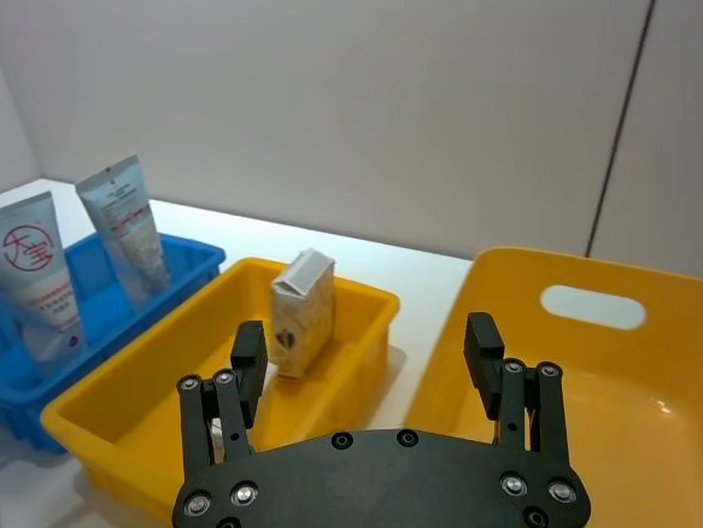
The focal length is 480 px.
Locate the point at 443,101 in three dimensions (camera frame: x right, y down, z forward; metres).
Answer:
(0.103, -0.184, 0.533)

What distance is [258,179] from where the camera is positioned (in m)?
0.693

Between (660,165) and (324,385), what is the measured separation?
15.96 inches

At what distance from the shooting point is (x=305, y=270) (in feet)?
1.311

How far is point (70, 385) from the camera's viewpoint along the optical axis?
0.360 meters

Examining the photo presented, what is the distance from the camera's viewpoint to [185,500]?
110mm

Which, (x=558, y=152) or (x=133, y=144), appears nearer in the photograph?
(x=558, y=152)

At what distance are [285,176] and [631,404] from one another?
1.615ft

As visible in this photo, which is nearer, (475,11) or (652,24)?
(652,24)

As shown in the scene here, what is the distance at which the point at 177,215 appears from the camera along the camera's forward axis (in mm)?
738

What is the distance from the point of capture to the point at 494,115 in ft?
1.708

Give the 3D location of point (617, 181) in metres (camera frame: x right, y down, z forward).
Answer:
(0.287, -0.089, 0.509)

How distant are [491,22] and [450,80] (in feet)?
0.229

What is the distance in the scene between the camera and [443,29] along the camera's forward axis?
492 millimetres

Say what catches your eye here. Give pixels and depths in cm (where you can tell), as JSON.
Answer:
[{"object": "plainer tube", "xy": [127, 222], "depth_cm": 45.2}, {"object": "red ring emblem", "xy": [29, 248]}]

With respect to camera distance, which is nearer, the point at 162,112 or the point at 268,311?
the point at 268,311

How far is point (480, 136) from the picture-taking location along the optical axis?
0.539 meters

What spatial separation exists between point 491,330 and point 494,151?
41.5cm
